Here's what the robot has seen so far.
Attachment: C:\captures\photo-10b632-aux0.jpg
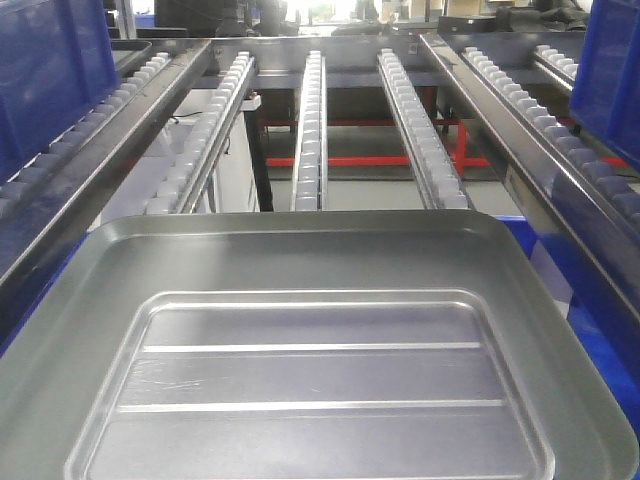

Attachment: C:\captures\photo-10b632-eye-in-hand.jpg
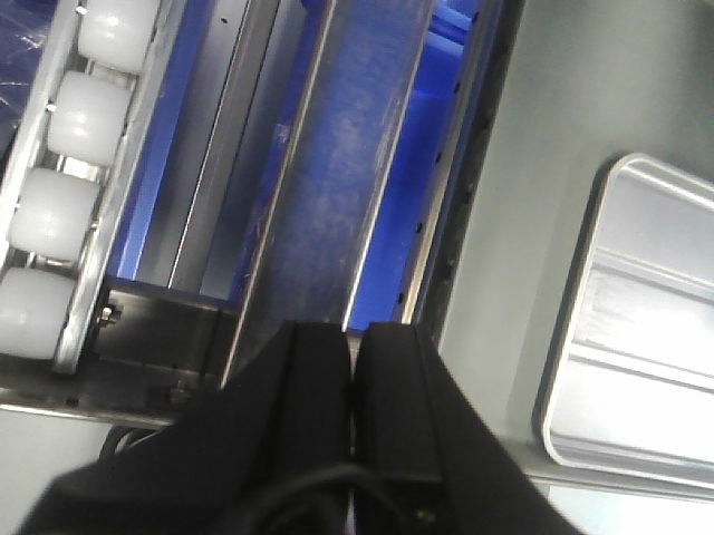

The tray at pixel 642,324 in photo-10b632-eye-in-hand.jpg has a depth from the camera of 27.6cm.
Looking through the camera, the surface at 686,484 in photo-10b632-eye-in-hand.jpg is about 27.2cm away.
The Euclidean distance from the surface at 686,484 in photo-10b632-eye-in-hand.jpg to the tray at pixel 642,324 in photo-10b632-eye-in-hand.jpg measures 7.9cm.
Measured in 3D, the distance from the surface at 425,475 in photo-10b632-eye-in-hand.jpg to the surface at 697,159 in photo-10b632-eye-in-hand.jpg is 29.3cm.
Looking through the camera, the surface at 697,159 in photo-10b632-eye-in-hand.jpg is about 29.5cm away.
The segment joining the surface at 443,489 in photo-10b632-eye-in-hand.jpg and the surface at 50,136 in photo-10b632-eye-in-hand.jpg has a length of 18.8cm.
